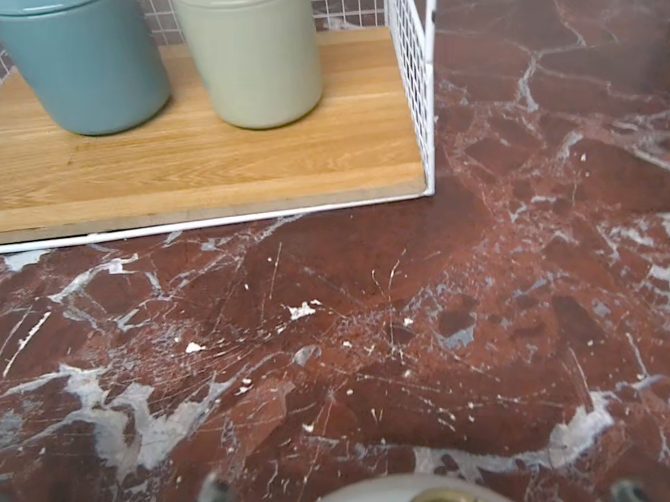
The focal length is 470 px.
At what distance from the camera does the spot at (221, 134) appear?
31.4 centimetres
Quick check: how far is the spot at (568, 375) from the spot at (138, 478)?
17.8 centimetres
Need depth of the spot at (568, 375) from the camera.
19.1 centimetres
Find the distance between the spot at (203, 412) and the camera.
21.0 centimetres
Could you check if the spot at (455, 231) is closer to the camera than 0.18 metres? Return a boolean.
false
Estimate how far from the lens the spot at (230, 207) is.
27.1 centimetres
